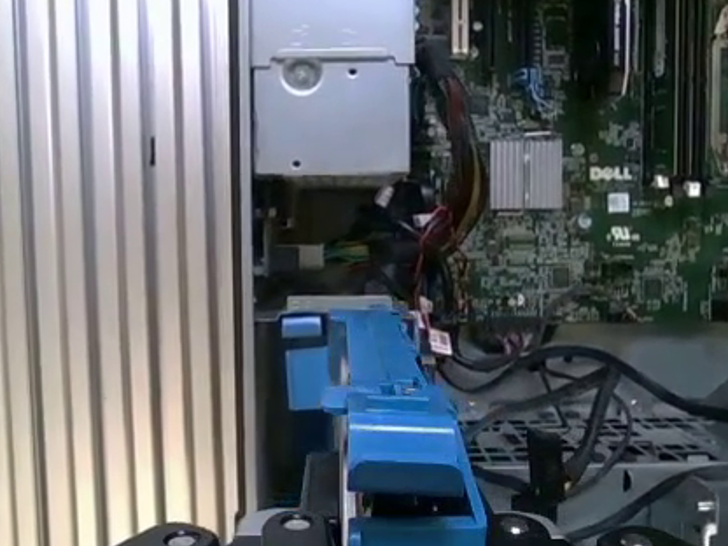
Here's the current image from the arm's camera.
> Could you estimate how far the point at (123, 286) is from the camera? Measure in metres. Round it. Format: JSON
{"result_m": 0.45}
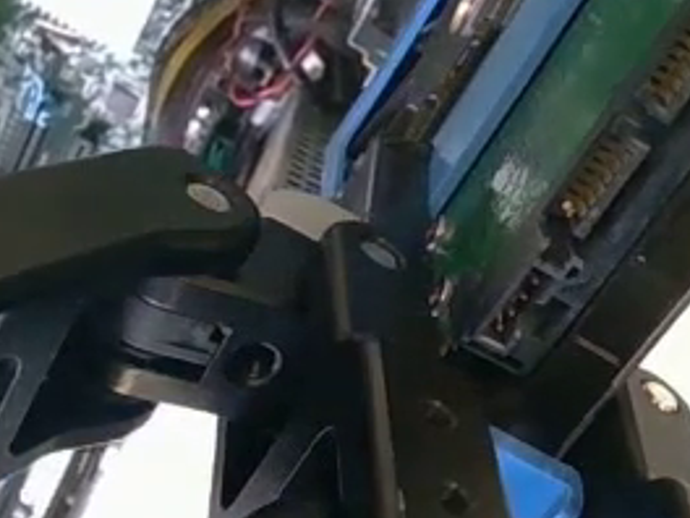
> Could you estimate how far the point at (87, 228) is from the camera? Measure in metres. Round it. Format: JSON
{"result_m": 0.10}
